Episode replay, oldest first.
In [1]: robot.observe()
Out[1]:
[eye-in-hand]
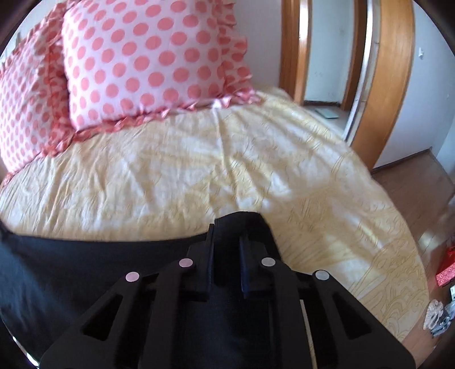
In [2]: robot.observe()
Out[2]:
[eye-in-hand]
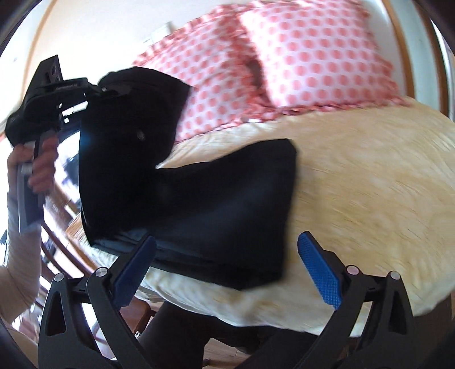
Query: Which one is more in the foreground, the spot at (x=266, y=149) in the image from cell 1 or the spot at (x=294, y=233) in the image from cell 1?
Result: the spot at (x=294, y=233) in the image from cell 1
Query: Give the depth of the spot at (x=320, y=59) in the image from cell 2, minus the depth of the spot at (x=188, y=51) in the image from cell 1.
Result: 7.9 centimeters
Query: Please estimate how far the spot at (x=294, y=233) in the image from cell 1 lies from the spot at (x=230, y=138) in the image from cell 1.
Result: ~14.3 centimeters
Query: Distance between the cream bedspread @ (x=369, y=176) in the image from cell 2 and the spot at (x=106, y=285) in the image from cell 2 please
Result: ~25.6 centimeters
